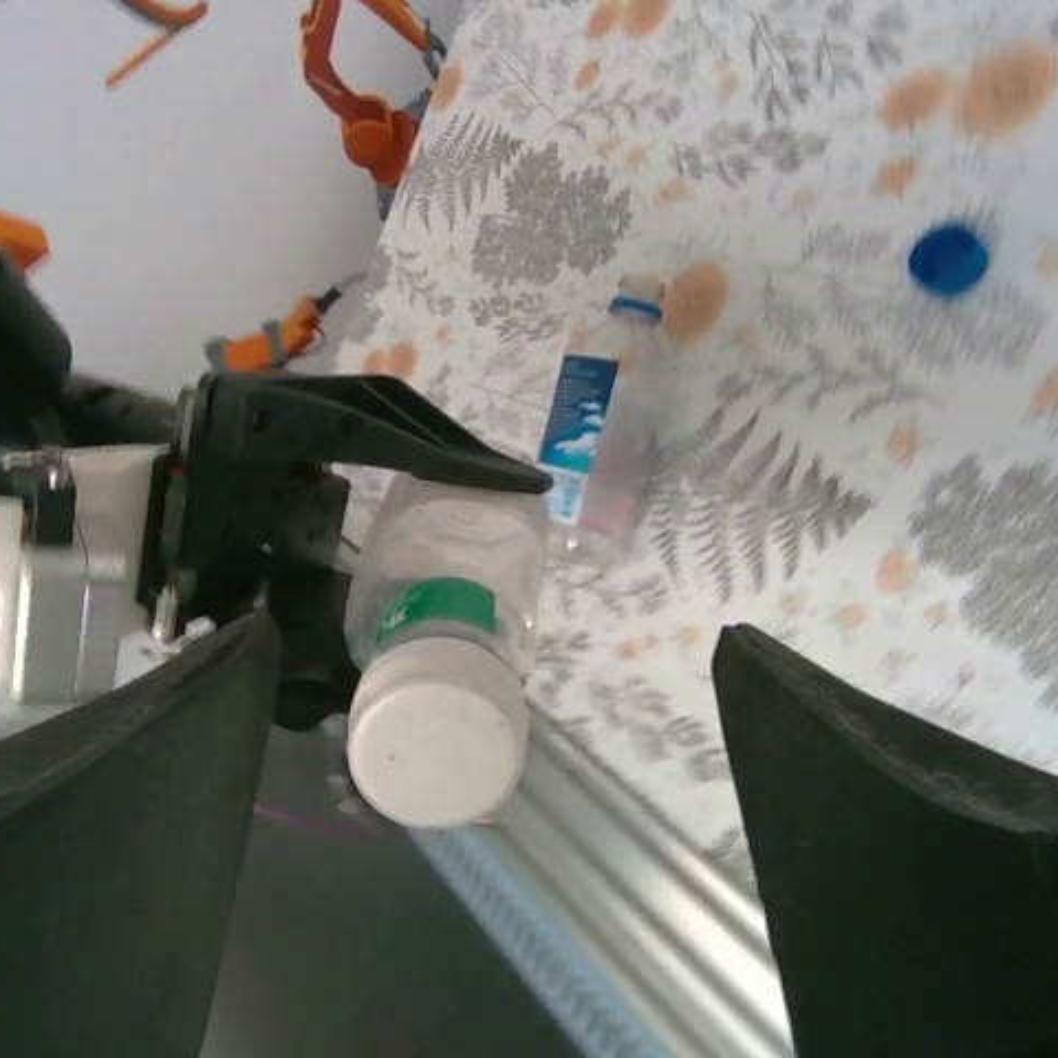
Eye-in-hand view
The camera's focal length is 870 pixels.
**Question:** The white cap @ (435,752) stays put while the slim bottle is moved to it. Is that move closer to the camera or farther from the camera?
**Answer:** closer

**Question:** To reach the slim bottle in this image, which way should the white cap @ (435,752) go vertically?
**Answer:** up

